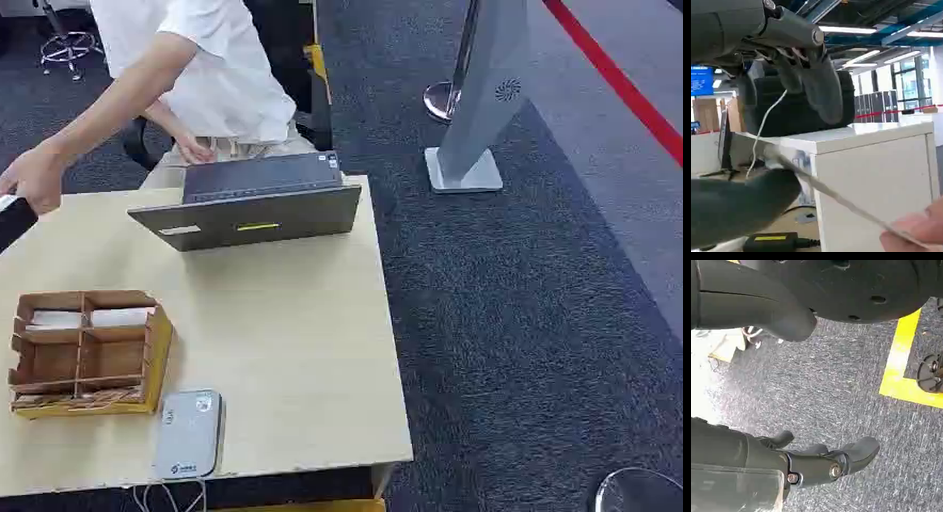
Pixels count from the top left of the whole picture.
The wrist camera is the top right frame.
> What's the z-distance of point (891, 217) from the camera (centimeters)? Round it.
around 34 centimeters
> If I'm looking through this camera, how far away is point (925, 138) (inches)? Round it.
around 14 inches
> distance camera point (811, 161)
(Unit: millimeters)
around 299 millimeters
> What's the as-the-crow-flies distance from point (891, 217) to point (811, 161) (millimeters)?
around 146 millimeters
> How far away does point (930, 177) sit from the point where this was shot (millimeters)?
around 372 millimeters
